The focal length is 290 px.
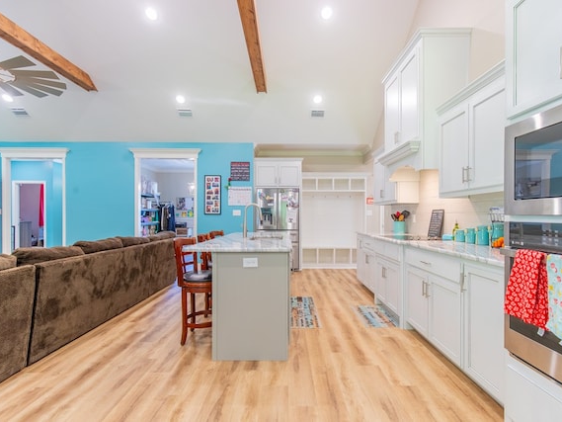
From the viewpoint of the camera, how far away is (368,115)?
5600 millimetres

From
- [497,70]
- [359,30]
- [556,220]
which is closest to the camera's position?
[556,220]

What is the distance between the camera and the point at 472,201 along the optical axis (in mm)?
2702

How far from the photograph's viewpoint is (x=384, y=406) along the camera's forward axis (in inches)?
69.2

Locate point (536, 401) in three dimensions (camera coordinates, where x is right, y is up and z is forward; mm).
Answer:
(1095, -815, 1227)

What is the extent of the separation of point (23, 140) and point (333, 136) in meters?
6.50

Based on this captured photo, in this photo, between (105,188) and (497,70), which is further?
(105,188)

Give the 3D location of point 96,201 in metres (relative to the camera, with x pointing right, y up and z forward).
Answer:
(-3.85, 0.21, 6.17)

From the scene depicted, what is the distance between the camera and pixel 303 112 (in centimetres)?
560

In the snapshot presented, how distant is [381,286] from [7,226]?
24.5ft

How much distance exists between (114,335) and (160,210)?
602cm

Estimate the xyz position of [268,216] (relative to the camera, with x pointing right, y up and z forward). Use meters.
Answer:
(-0.25, -0.12, 5.83)

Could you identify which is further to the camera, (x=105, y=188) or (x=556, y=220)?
(x=105, y=188)

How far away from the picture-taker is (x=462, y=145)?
2.43 meters

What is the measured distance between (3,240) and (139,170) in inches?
126

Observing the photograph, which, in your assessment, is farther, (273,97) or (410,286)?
(273,97)

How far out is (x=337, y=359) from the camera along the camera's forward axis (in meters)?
2.34

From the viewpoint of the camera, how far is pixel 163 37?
15.1 ft

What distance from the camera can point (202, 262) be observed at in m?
3.53

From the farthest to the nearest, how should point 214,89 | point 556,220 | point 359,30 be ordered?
1. point 214,89
2. point 359,30
3. point 556,220

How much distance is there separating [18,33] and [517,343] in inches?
241

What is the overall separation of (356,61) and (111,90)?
173 inches

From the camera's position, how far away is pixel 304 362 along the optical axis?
230 centimetres
